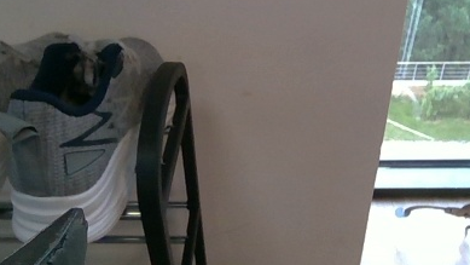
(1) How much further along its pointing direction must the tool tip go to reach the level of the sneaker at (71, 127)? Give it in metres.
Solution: 0.183 metres
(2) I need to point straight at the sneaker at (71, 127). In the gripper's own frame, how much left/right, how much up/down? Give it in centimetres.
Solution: left 12.0 centimetres, down 8.7 centimetres
